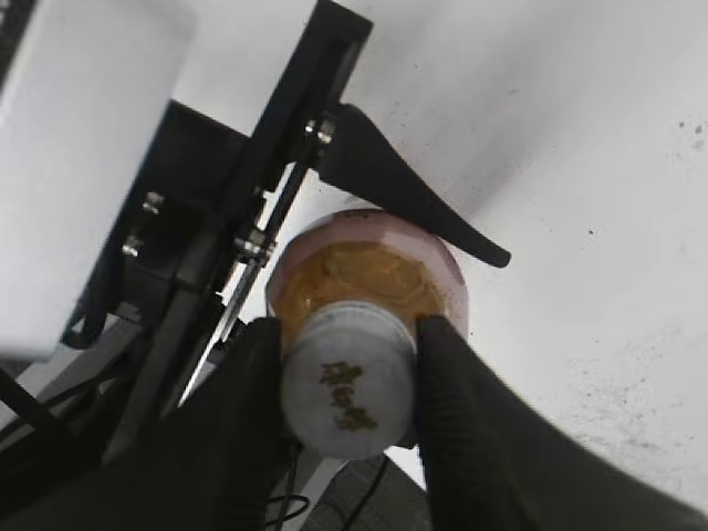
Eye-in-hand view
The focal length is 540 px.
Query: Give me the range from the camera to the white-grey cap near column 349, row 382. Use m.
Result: 0.108
